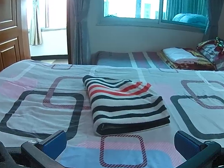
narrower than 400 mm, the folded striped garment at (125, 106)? yes
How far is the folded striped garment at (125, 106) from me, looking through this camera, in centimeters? 47 cm
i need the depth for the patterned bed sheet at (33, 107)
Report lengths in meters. 0.50 m
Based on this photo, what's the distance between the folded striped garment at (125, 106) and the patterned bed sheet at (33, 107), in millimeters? 310 mm
